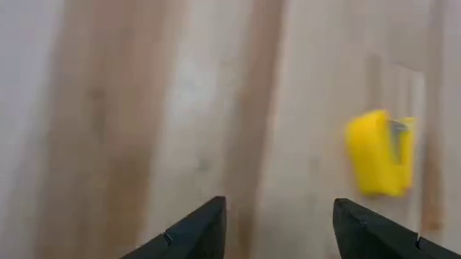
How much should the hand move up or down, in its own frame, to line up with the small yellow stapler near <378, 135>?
0.9 in up.
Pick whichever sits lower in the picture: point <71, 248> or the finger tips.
Point <71, 248>.
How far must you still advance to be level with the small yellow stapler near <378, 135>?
About 1.3 in.
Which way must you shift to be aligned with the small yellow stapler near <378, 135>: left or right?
Right.
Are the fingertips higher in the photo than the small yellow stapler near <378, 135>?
No.
